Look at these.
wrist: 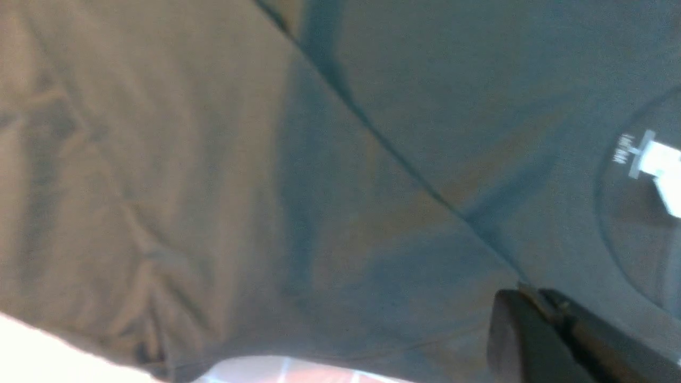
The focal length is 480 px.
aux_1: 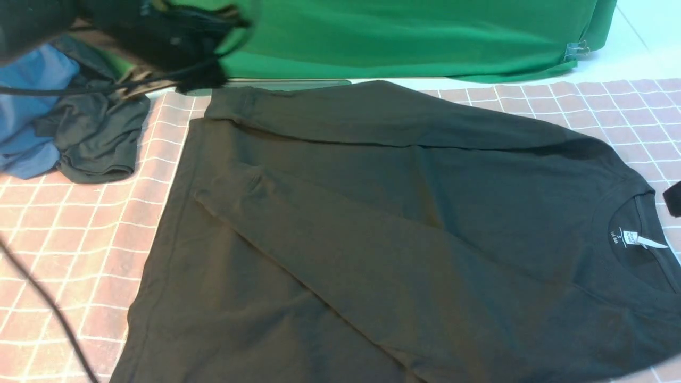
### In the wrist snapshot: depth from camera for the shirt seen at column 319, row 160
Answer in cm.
33.6 cm

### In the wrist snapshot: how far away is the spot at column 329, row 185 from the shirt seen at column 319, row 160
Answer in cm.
1.9 cm

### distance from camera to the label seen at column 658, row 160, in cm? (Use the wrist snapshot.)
29.4 cm

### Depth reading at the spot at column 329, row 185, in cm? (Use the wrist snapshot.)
33.3 cm

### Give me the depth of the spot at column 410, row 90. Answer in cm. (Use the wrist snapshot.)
32.8 cm

